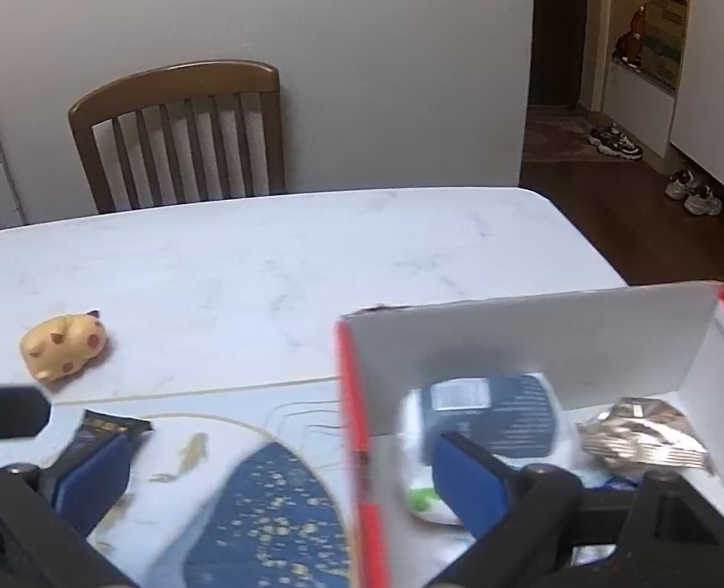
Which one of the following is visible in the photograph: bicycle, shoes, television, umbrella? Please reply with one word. Shoes
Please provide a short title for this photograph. Robot Gripper Above a Dining Table
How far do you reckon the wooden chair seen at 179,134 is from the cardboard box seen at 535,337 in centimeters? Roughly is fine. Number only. 106
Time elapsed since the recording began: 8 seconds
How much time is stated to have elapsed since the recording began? 8 seconds
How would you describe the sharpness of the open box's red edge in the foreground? Somewhat blurred
